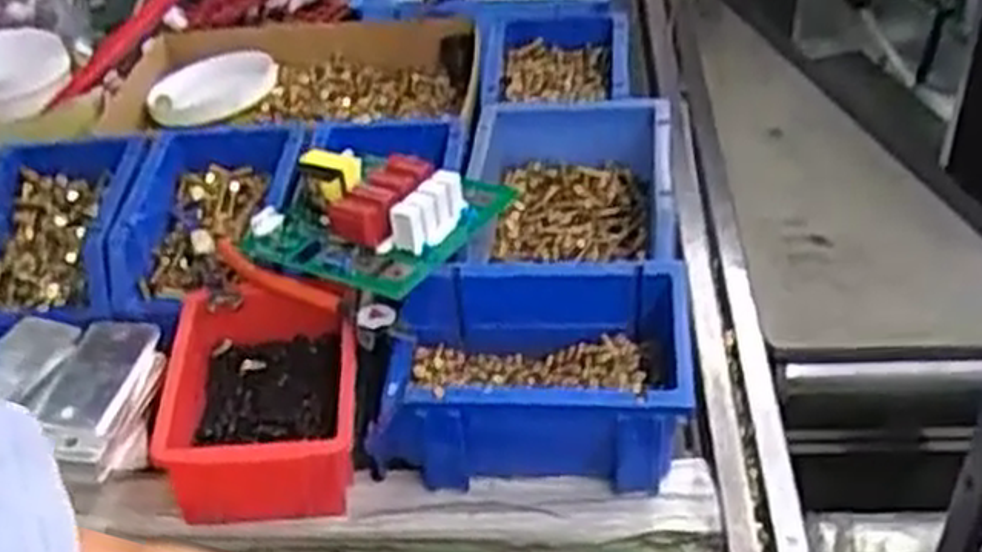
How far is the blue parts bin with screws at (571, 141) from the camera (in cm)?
68.3
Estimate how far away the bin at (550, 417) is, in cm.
58.8
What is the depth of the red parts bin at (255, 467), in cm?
60.7
